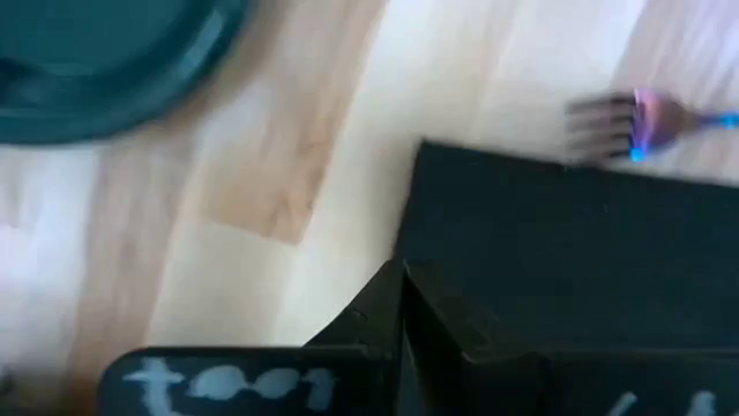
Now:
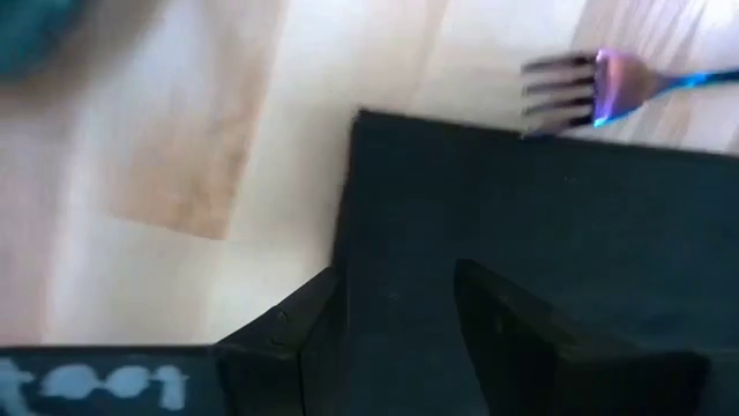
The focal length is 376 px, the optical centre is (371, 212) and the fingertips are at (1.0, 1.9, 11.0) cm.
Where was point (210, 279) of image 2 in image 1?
[287, 278]
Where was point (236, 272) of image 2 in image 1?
[308, 272]
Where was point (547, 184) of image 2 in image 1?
[588, 210]
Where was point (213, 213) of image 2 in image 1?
[293, 220]
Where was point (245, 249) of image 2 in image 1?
[317, 252]
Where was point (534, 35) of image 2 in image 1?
[575, 77]
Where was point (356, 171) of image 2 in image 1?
[417, 192]
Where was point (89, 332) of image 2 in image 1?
[187, 324]
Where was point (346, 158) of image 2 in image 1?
[409, 181]
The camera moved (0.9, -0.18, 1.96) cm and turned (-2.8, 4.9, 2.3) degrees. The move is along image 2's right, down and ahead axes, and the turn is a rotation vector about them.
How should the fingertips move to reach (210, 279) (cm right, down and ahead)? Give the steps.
Same point in image 1: (287, 278)
Lens distortion: small
Without the rotation = (287, 278) rotated by (2.8, -4.9, -2.3) degrees = (256, 264)
Parallax in x = 256 - 210 = 46 px
Pixels from centre = 256 - 371 = -115 px
Depth = (focal length · move right - pixels from centre · move ahead) / parallax = (376 · 0.9 - (-115) · 1.96) / 46 = (338.4 - (-225.4)) / 46 = 563.8 / 46 = 12.3 cm
Right of the camera = (x - centre x) · depth / focal length = (210 - 371) · 12.3 / 376 = -5.3 cm
Down from the camera = (y - centre y) · depth / focal length = (279 - 212) · 12.3 / 376 = 2.2 cm
From the fingertips = (right, down, depth) - fingertips = (-5.3, 2.2, 12.3) - (1.0, 1.9, 11.0) = (-6.3, 0.3, 1.3) cm
Between the fingers? no
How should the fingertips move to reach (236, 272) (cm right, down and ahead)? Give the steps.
Same point in image 1: (308, 272)
Lens distortion: small
Without the rotation = (308, 272) rotated by (2.8, -4.9, -2.3) degrees = (277, 257)
Parallax in x = 277 - 236 = 41 px
Pixels from centre = 277 - 371 = -94 px
Depth = (focal length · move right - pixels from centre · move ahead) / parallax = (376 · 0.9 - (-94) · 1.96) / 41 = (338.4 - (-184.24)) / 41 = 522.64 / 41 = 12.7 cm
Right of the camera = (x - centre x) · depth / focal length = (236 - 371) · 12.7 / 376 = -4.6 cm
Down from the camera = (y - centre y) · depth / focal length = (272 - 212) · 12.7 / 376 = 2.0 cm
From the fingertips = (right, down, depth) - fingertips = (-4.6, 2.0, 12.7) - (1.0, 1.9, 11.0) = (-5.6, 0.1, 1.7) cm
Between the fingers? no
